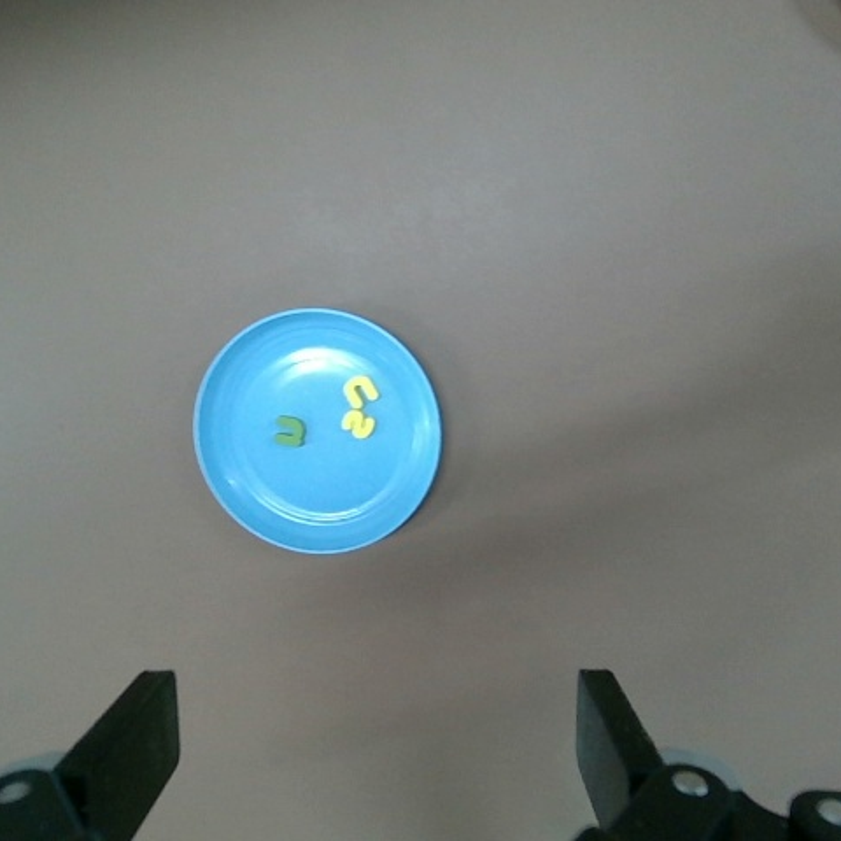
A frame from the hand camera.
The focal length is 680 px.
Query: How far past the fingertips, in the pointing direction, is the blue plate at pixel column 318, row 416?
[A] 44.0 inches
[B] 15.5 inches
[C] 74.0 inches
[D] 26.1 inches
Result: [B]
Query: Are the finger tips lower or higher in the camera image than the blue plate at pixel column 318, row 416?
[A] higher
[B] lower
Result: [B]
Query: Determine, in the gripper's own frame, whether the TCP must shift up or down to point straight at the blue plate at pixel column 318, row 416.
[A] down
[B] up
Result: [B]
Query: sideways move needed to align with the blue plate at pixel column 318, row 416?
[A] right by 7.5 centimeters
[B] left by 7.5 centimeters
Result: [B]
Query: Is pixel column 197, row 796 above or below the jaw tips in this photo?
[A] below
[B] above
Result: [A]
